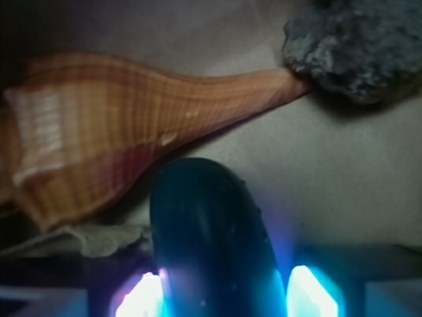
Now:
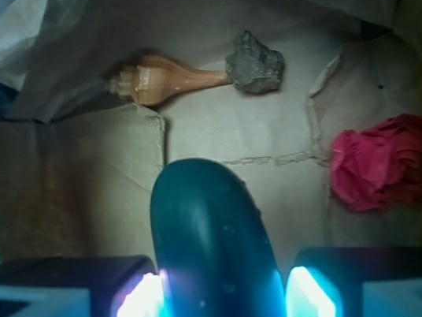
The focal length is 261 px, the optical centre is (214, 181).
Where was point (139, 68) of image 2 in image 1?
[15, 98]
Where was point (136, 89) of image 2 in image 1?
[19, 179]
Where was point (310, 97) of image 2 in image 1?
out of view
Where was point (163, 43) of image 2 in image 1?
[91, 21]
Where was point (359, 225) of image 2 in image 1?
out of view
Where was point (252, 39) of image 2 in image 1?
out of view
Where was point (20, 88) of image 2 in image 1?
out of view
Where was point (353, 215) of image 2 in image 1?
out of view
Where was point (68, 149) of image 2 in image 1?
out of view
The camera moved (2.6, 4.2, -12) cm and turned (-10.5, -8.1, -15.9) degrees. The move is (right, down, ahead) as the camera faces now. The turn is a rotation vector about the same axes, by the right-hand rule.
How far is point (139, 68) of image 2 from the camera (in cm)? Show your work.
Match in image 1: (15, 98)
Lens distortion: too large to triangulate
Depth by eye ≈ 15.9 cm
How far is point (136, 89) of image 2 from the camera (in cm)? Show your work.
Match in image 1: (19, 179)
Lens distortion: too large to triangulate
Depth by eye ≈ 16.1 cm
